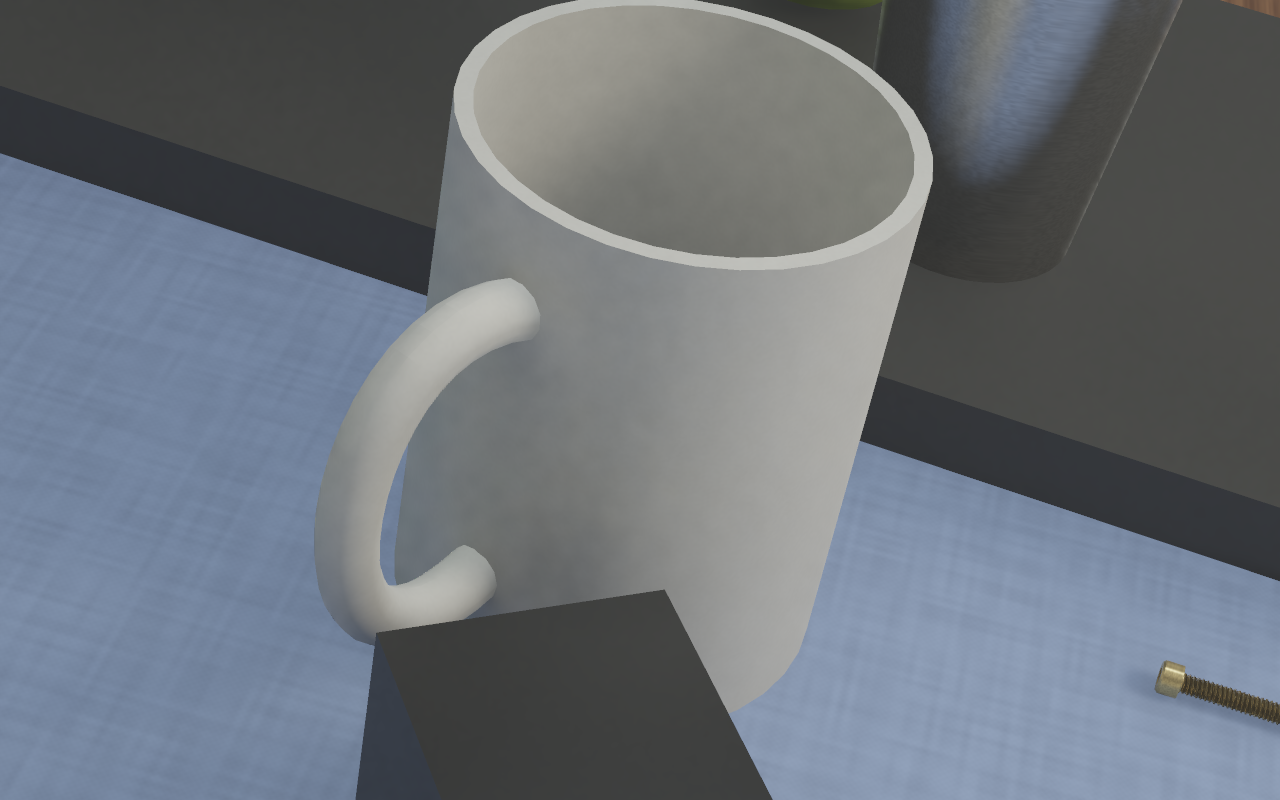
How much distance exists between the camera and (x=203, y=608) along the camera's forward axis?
1.393 feet

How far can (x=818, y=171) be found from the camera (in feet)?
1.375

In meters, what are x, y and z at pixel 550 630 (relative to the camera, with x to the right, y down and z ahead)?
(-0.013, 0.034, 0.363)

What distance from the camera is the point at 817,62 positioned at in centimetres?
41.0

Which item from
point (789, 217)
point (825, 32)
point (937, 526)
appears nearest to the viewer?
point (789, 217)

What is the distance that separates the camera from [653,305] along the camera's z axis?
360 millimetres

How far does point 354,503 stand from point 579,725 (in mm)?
46

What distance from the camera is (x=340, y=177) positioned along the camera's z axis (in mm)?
500

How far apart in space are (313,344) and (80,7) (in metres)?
0.106

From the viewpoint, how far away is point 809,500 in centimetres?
40.0

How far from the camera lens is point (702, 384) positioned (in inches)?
14.55

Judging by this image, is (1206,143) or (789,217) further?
(1206,143)

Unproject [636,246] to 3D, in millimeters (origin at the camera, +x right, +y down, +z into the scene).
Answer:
(-1, -22, 357)

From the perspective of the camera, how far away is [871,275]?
371 mm

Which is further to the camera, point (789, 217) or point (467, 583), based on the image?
point (789, 217)

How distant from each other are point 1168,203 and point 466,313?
0.766 ft

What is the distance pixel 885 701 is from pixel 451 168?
12.6 cm
